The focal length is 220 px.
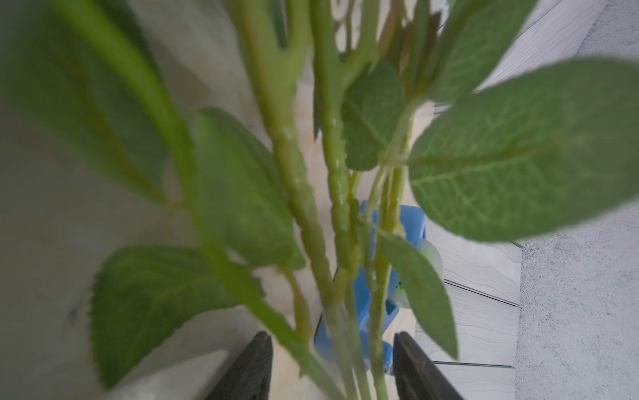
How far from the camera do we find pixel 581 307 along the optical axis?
45.0cm

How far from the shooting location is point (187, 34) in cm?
6.0

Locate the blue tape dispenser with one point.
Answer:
(363,311)

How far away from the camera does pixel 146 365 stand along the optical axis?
0.197 ft

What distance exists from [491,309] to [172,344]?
0.645 metres

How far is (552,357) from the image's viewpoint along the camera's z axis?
1.522 ft

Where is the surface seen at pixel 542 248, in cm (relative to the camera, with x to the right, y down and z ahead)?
(48.3, 8.7, 49.2)

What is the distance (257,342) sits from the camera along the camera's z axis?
0.260 ft

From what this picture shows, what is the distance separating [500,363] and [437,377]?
0.635m

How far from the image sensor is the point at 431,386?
6.3 centimetres

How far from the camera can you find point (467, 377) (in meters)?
0.513

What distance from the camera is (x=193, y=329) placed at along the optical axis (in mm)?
70

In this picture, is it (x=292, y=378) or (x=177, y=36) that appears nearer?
(x=177, y=36)

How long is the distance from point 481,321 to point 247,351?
621 mm

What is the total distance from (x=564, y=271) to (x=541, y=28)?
1.450 ft

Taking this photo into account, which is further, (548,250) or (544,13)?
(548,250)

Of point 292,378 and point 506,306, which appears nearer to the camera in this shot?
point 292,378

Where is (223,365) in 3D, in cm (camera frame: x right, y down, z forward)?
(-3.7, 5.5, 8.2)

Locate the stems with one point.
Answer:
(311, 208)
